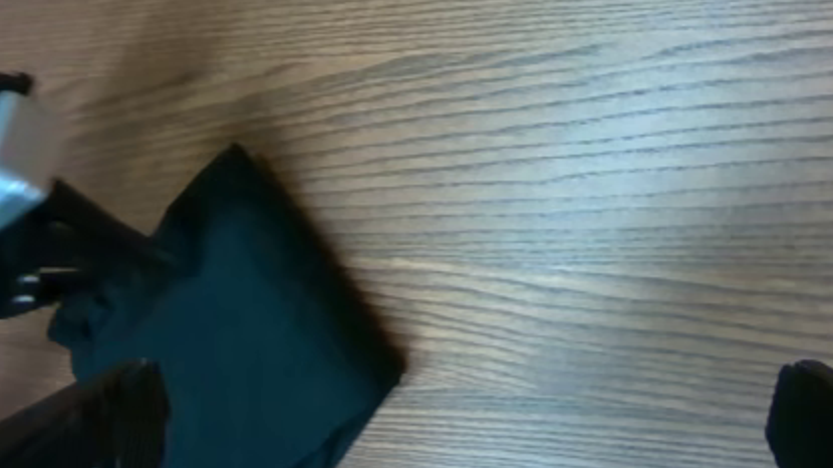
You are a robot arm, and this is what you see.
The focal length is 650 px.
- Camera view: the dark fabric at (261, 338) left or right of the gripper?
= left
- 21 inches forward along the gripper axis — would that still leave it short of the dark fabric at (261, 338)?
= no
